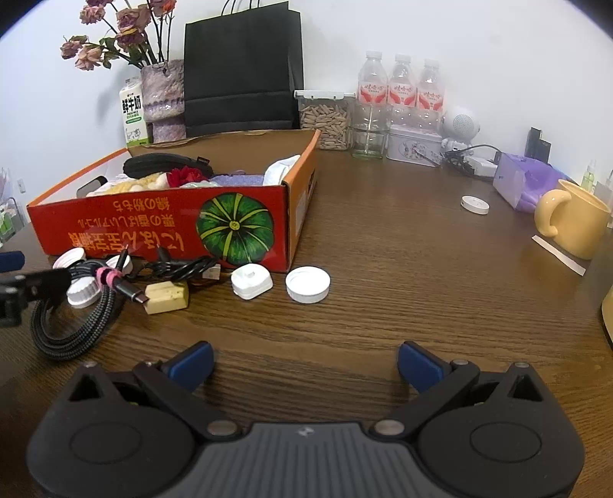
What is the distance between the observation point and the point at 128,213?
0.20 m

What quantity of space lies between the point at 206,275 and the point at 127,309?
0.07 meters

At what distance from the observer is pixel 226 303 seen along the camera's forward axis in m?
0.20

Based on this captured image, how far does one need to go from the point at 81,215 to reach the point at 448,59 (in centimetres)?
72.5

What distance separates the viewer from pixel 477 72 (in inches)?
17.25

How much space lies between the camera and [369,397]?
0.14m

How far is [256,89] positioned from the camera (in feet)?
1.59

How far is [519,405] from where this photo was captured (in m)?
0.05

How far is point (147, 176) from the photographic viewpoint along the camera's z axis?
11.14 inches

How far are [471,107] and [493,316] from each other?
58.2cm

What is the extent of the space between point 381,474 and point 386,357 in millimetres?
125

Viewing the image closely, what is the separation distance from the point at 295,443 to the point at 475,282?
0.725 feet

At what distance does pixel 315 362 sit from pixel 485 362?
0.11m

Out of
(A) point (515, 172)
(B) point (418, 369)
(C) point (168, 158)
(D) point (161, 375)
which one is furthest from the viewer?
(A) point (515, 172)

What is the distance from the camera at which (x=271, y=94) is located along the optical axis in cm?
48.6

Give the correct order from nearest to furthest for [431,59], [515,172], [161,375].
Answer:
[161,375] < [515,172] < [431,59]

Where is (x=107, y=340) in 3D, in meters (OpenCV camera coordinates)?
(-0.143, 0.046, 0.164)

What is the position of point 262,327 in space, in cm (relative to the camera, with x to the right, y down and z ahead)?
(-2.9, 3.2, 18.0)

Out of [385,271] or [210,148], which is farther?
[210,148]

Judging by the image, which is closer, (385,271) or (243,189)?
(243,189)

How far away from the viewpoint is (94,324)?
0.16 metres

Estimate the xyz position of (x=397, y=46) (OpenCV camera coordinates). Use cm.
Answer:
(20.0, -51.1, 45.6)

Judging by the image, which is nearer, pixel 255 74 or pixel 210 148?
pixel 210 148
